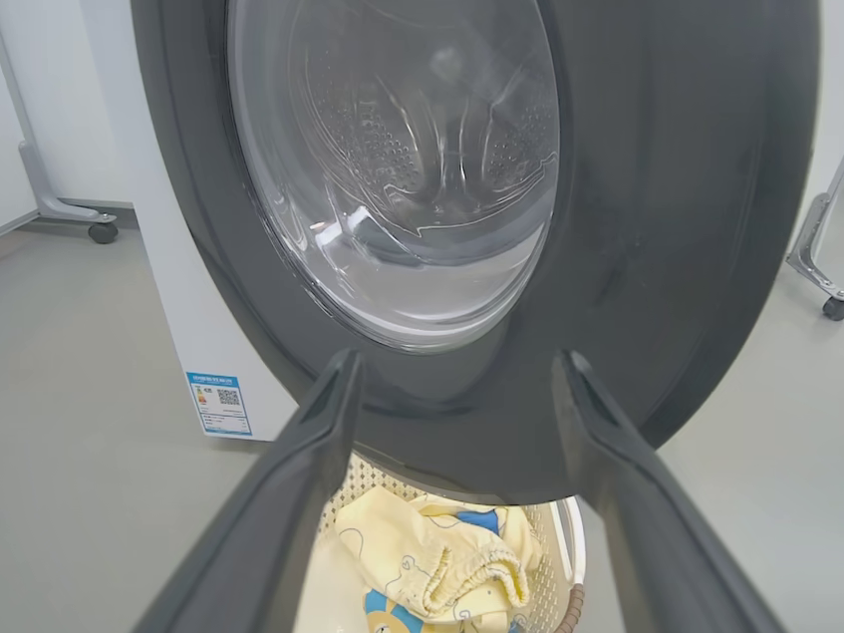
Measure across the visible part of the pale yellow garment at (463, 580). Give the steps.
Real span: about 16.3 cm
Opposite edges: (360, 565), (529, 590)
Span in pixels = sqrt((529 - 360)^2 + (590 - 565)^2) = 171 px
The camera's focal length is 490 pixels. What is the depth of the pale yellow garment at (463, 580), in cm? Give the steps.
Depth = focal length * real span / span in pixels = 490 * 16.3 / 171 = 46.7 cm
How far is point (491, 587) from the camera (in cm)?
42.3
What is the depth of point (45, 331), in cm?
86.9
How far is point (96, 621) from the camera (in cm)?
47.4
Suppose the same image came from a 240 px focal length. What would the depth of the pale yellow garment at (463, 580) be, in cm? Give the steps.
Depth = focal length * real span / span in pixels = 240 * 16.3 / 171 = 22.9 cm
